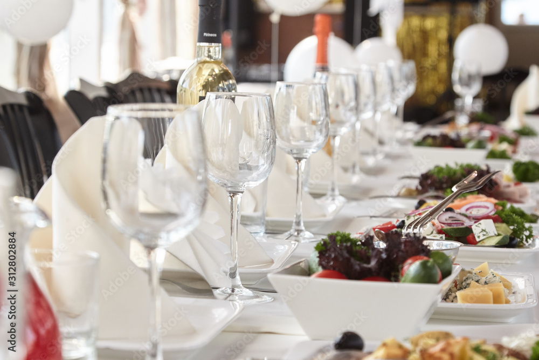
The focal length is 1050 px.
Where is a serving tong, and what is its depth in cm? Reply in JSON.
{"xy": [446, 202], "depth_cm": 127.5}
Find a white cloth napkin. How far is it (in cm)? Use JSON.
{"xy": [100, 238], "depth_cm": 99.5}
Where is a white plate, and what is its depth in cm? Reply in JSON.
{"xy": [199, 320], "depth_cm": 100.4}
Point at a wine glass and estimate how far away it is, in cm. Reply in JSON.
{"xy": [239, 162], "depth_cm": 110.3}
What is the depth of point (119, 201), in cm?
82.2
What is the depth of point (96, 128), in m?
1.070
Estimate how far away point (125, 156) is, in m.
0.813
